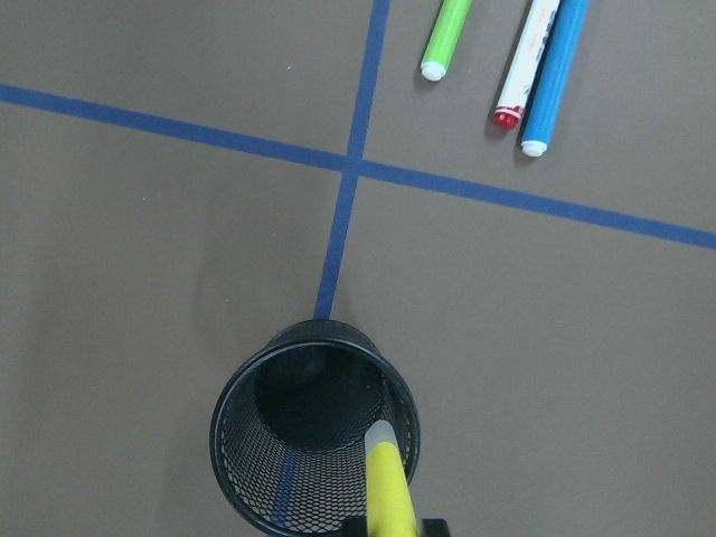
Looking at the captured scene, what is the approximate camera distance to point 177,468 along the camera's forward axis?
1.034ft

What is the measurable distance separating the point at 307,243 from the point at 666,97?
0.790 feet

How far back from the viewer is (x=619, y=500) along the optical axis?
0.328 metres

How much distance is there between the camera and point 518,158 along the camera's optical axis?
1.049 feet

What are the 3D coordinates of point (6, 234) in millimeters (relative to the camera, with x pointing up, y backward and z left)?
(22, -307, 209)

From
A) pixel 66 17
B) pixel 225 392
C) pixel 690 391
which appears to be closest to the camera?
pixel 225 392

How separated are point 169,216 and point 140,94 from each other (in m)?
0.074

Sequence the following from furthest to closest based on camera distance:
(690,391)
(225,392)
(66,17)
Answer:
(690,391) → (66,17) → (225,392)

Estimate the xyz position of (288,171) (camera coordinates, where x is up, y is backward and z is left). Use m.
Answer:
(0.060, -0.314, 0.042)

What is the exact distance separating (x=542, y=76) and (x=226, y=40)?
0.191 m

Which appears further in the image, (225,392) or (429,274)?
(429,274)

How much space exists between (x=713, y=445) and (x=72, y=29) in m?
0.471

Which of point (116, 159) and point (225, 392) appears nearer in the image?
point (225, 392)

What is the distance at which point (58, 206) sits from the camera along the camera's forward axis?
308mm

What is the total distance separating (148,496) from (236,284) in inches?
5.49

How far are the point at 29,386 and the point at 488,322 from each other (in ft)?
0.918

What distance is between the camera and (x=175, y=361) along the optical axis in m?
0.313

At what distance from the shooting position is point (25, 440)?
1.018ft

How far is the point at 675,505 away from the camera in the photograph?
0.330 meters

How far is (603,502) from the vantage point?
0.327 m

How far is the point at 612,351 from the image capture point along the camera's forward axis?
1.066ft

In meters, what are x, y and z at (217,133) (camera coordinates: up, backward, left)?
(0.082, -0.311, 0.084)
